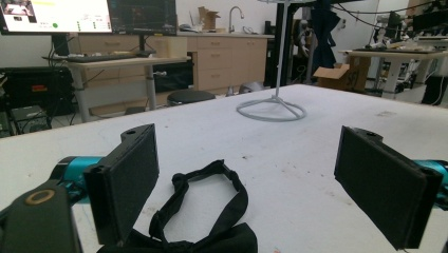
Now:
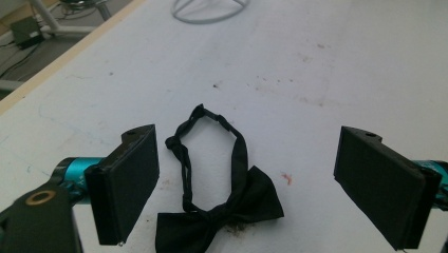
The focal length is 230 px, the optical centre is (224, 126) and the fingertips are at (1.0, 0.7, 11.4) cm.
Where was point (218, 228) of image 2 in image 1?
out of view
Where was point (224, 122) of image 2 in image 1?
[235, 180]
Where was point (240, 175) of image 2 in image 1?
[224, 223]
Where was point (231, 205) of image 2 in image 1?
[198, 244]
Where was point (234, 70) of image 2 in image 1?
[268, 152]
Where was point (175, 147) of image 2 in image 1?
[179, 181]
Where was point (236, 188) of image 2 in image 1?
[213, 232]
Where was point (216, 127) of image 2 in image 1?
[227, 185]
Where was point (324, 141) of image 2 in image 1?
[342, 237]
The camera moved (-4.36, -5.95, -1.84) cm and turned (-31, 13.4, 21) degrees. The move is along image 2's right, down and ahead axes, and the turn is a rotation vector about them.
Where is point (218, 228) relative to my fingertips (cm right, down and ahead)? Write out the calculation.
Match in image 1: out of view, so can't triangulate
Depth by eye ≈ 17.5 cm
Right of the camera = (x - centre x) · depth / focal length = (218 - 224) · 17.5 / 230 = -0.5 cm
Down from the camera = (y - centre y) · depth / focal length = (228 - 126) · 17.5 / 230 = 7.8 cm
From the fingertips = (right, down, depth) - fingertips = (-0.5, 7.8, 17.5) - (1.0, 0.7, 11.4) = (-1.5, 7.1, 6.1) cm
Between the fingers? no
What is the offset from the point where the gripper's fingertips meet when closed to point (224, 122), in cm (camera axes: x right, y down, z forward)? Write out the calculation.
Match in image 1: (235, 180)
Lens distortion: small
Without the rotation = (235, 180) rotated by (31, -13.4, -21) degrees = (176, 57)
Parallax in y = 57 - 122 = -65 px
Pixels from centre = 57 - 126 = -69 px
Depth = (focal length · move down - pixels from centre · move ahead) / parallax = (230 · (-5.95) - (-69) · (-1.84)) / (-65) = (-1368.5 - 126.96) / (-65) = -1495.46 / (-65) = 23.0 cm
Right of the camera = (x - centre x) · depth / focal length = (224 - 224) · 23.0 / 230 = 0.0 cm
Down from the camera = (y - centre y) · depth / focal length = (122 - 126) · 23.0 / 230 = -0.4 cm
From the fingertips = (right, down, depth) - fingertips = (0.0, -0.4, 23.0) - (1.0, 0.7, 11.4) = (-1.0, -1.1, 11.6) cm
Between the fingers? no
